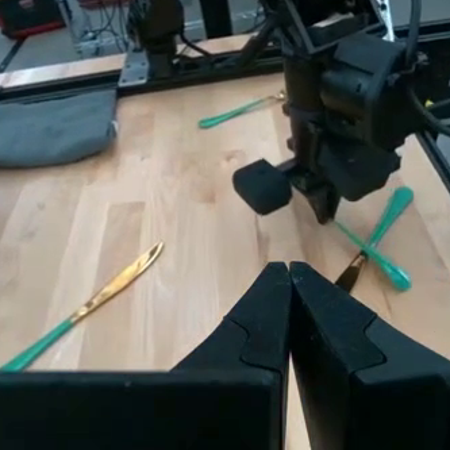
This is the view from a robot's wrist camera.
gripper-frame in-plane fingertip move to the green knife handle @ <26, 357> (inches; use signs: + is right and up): [-9, -9]
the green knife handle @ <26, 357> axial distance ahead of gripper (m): 0.26
